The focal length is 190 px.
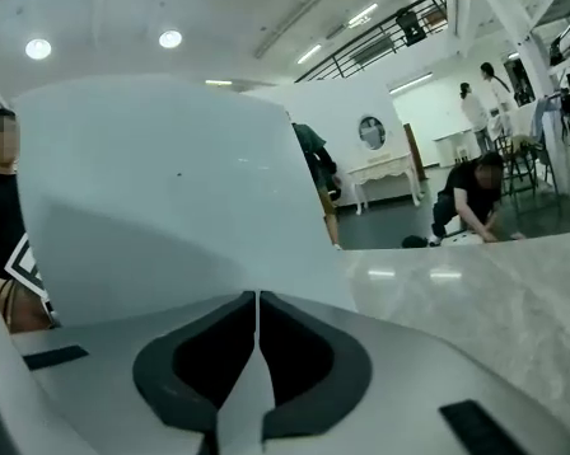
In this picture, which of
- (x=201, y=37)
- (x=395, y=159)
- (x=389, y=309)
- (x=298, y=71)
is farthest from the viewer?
(x=298, y=71)

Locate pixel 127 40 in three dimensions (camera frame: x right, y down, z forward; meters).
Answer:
(-3.703, -4.474, 2.346)

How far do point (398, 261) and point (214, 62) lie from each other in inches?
286.75

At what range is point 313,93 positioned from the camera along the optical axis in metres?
3.161

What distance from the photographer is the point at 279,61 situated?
6083 millimetres

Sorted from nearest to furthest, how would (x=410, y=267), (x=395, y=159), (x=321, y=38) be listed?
(x=410, y=267), (x=395, y=159), (x=321, y=38)

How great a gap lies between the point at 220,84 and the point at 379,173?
6.225m

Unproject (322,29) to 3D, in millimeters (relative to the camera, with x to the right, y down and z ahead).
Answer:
(1654, -7017, 4822)

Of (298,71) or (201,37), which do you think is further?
(298,71)

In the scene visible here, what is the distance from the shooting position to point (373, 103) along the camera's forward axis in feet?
8.838

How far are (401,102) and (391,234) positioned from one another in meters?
4.207

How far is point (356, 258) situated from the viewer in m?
0.469

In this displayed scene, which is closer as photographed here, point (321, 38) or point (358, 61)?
point (358, 61)

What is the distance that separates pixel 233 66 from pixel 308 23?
121.61 inches

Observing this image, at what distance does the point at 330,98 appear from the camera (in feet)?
9.993

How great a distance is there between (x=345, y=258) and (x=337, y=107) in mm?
3482

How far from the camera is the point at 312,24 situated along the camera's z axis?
14.749 feet

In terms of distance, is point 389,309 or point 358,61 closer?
point 389,309

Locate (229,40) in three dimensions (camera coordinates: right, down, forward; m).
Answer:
(-1.541, -5.755, 4.081)

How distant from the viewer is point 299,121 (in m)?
3.561

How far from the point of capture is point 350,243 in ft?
7.697

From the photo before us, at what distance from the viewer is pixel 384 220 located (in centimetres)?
260.0

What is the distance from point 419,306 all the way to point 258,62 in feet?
27.604
